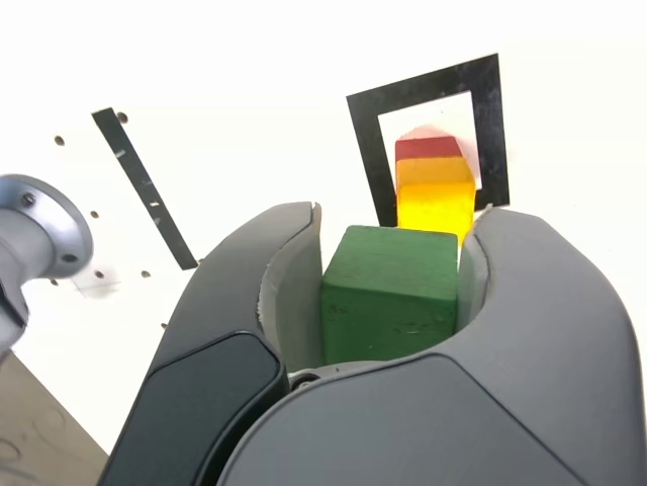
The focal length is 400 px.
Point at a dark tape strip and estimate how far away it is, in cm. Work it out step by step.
Location: (106, 120)
Edge pixels: (101, 110), (189, 269)
Span in pixels = sqrt((189 - 101)^2 + (269 - 110)^2) = 182 px
True span: about 14.9 cm
Depth = focal length * true span / span in pixels = 400 * 14.9 / 182 = 32.7 cm
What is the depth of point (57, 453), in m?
2.155
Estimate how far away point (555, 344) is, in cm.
6.1
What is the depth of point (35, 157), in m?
0.329
